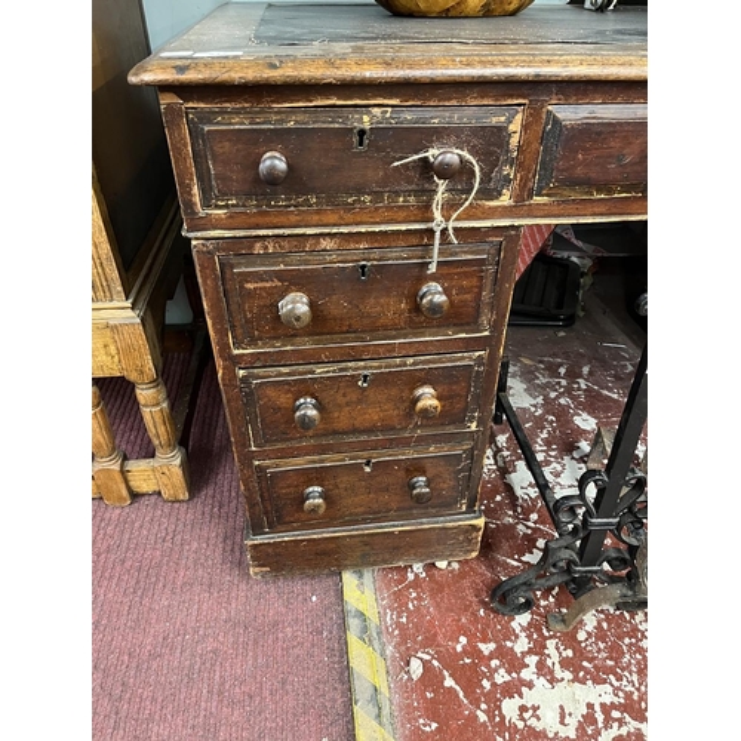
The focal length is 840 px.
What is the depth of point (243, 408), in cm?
103.2
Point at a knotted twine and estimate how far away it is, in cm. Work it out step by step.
Pixel: (440, 196)
Edge pixels: (433, 271), (446, 147)
Size in pixels = √((446 − 433)² + (271 − 147)²) = 125 px
Physical size ≈ 13.5 cm
Depth = focal length × physical size ÷ size in pixels = 840 × 13.5 ÷ 125 = 90.7 cm
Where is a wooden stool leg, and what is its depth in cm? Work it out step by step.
Pixel: (107, 457)
Edge pixels: (94, 383), (117, 506)
Size in pixels = √((117 − 94)² + (506 − 383)²) = 125 px
Physical size ≈ 19.2 cm
Depth = focal length × physical size ÷ size in pixels = 840 × 19.2 ÷ 125 = 129.0 cm
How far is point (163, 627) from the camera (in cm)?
117.4
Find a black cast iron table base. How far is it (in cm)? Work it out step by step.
Pixel: (589, 522)
Edge pixels: (568, 629), (645, 347)
Size in pixels = √((645 − 568)² + (629 − 347)²) = 292 px
Physical size ≈ 40.1 cm
Depth = focal length × physical size ÷ size in pixels = 840 × 40.1 ÷ 292 = 115.4 cm
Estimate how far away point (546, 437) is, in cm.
147.2
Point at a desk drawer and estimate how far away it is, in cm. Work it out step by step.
Pixel: (346, 153)
Edge pixels: (194, 159), (514, 147)
Size in pixels = √((514 − 194)² + (159 − 147)²) = 320 px
Physical size ≈ 33.1 cm
Depth = focal length × physical size ÷ size in pixels = 840 × 33.1 ÷ 320 = 86.9 cm
